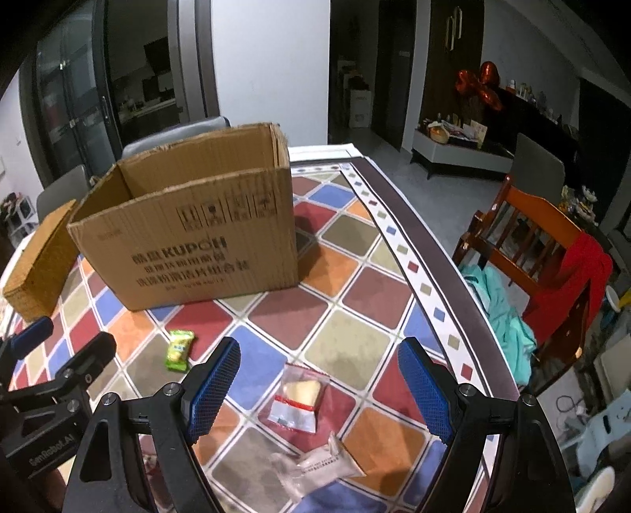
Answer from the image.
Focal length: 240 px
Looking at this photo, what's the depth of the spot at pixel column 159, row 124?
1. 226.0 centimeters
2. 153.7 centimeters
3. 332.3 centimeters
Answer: 1.
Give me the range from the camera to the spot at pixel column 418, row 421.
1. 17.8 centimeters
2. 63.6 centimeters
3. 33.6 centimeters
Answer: 1.
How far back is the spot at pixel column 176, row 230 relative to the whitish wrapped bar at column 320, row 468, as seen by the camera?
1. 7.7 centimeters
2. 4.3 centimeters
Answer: 2.
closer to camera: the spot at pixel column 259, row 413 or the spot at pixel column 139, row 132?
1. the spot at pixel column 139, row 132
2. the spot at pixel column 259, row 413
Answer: 2.
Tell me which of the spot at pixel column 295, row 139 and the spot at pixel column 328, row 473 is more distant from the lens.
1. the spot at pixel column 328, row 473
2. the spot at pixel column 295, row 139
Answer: 2.
